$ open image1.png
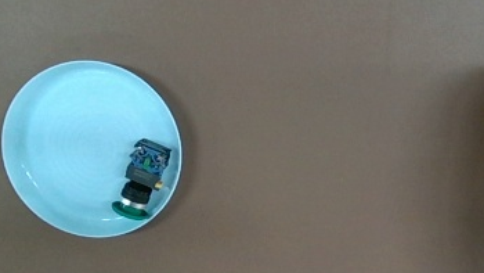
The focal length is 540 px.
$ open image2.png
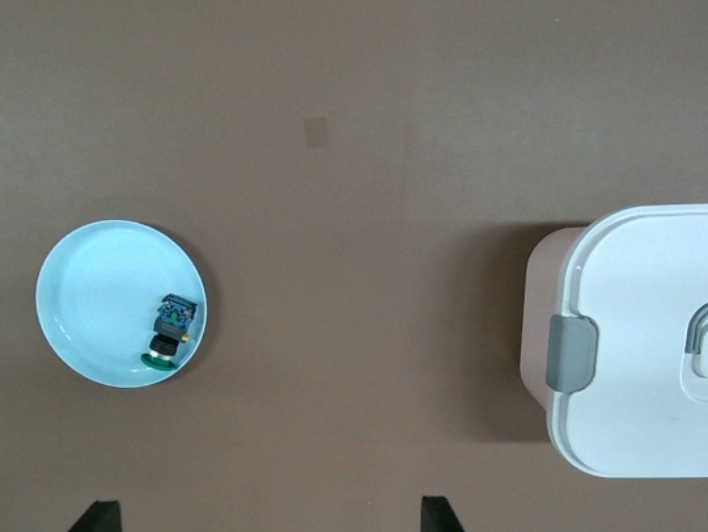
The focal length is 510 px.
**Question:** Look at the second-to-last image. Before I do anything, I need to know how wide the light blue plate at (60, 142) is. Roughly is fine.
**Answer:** 18 cm

